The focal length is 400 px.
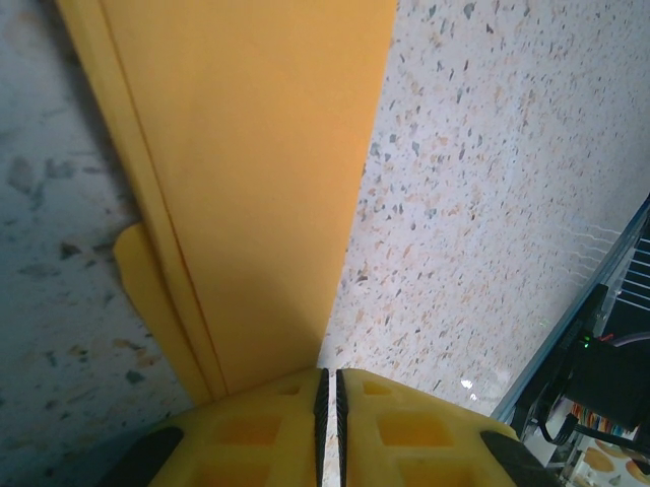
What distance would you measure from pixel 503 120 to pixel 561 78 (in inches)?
1.76

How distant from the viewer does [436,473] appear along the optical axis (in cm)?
5.7

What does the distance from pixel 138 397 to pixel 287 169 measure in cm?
4.3

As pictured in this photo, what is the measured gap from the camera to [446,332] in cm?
14.5

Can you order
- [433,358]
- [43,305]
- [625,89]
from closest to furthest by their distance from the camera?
[43,305] → [433,358] → [625,89]

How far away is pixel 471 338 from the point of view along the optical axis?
0.557ft

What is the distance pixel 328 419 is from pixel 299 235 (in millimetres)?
59

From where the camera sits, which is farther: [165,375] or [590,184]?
[590,184]

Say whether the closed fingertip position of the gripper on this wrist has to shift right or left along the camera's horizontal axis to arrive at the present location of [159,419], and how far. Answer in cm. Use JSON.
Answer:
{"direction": "left", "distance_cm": 2.9}

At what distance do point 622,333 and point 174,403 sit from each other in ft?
2.485

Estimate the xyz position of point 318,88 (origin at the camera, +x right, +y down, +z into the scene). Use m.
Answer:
(-0.001, -0.025, 0.064)

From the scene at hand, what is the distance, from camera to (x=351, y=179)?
0.254 ft

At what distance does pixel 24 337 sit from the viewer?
0.047m

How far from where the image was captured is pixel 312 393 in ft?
0.249

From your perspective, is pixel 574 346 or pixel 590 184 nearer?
pixel 590 184

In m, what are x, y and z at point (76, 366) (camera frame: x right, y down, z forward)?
(-0.033, 0.017, 0.053)

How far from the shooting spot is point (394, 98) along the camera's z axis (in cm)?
8.0

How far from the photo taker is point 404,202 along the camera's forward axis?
96mm

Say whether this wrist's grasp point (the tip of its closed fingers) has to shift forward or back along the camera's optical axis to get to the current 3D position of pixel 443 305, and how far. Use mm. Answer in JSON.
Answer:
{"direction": "forward", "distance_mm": 42}

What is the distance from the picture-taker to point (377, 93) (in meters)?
0.075

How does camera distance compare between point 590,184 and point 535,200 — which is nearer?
point 535,200

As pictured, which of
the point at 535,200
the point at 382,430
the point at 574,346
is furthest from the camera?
the point at 574,346

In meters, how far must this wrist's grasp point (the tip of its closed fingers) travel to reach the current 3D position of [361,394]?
0.020

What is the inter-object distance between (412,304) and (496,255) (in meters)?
0.058

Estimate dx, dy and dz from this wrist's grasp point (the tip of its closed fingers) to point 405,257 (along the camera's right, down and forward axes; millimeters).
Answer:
(20, -30, 12)

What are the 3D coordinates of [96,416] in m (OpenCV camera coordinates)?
(-0.033, 0.025, 0.057)

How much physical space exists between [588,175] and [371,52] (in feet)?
0.687
